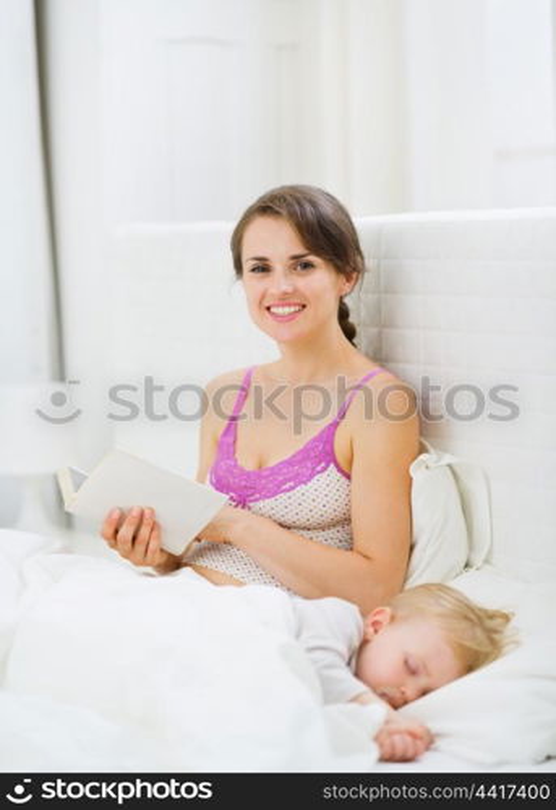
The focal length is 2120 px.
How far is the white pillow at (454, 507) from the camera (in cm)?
279.6
